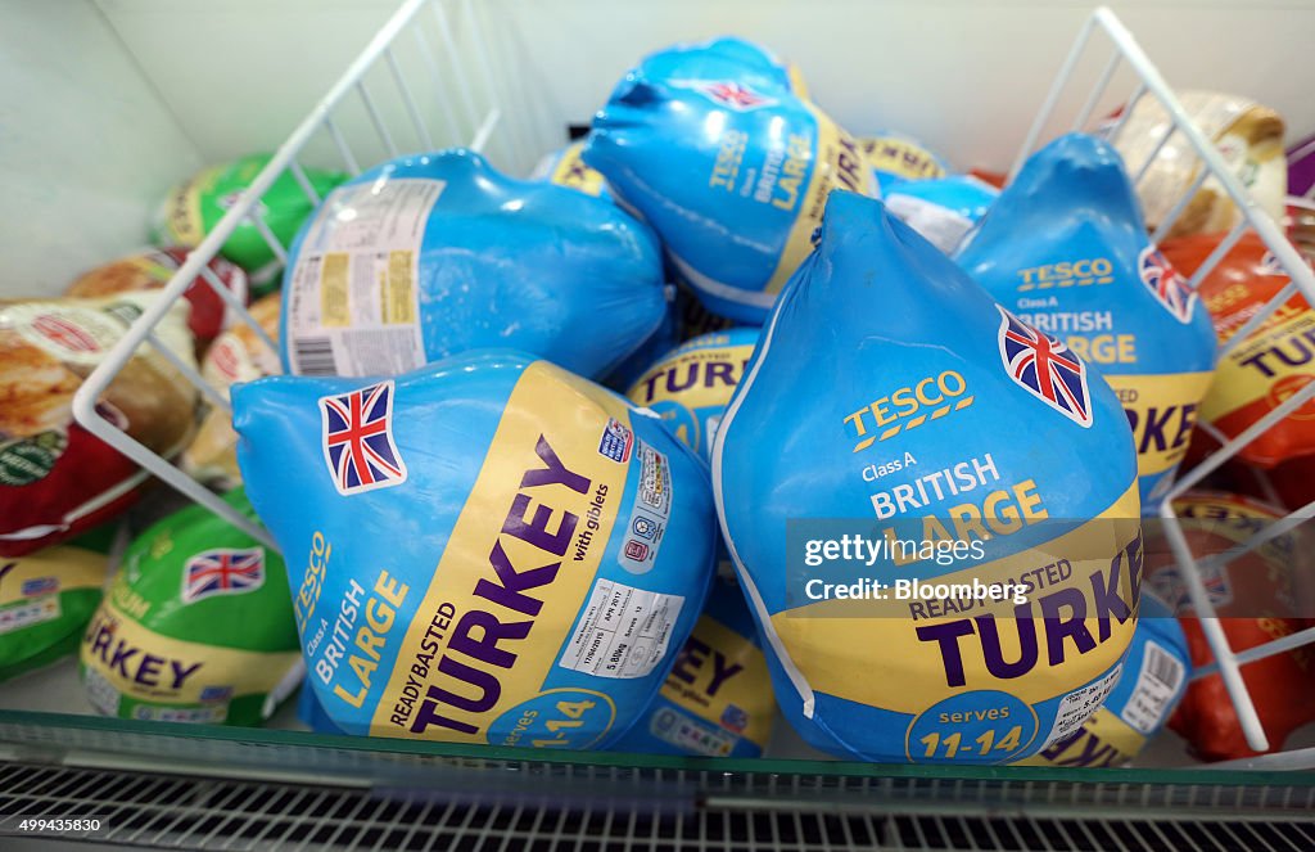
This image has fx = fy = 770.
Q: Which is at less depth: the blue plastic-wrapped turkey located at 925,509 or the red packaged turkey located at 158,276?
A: the blue plastic-wrapped turkey
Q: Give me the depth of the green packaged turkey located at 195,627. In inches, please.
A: about 24.8 in
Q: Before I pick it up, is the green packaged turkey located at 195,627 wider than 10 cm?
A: yes
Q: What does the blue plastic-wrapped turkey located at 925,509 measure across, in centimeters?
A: about 24.3 cm
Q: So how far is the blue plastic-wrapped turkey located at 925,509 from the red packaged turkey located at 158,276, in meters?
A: about 0.858 m
